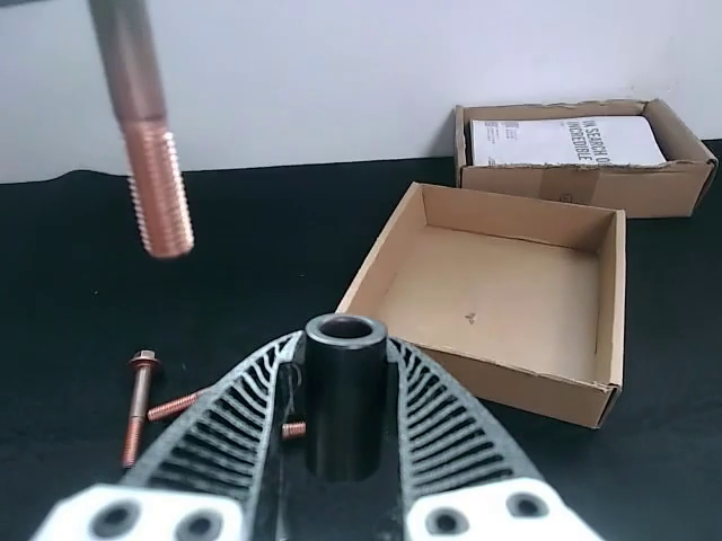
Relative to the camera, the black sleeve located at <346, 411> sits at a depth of 12 cm.
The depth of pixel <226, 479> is 8 cm.
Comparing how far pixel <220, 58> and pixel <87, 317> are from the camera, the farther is pixel <220, 58>.
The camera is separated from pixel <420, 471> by 9 cm.
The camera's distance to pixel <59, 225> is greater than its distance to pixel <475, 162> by 6 cm.
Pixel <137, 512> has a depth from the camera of 7 cm.
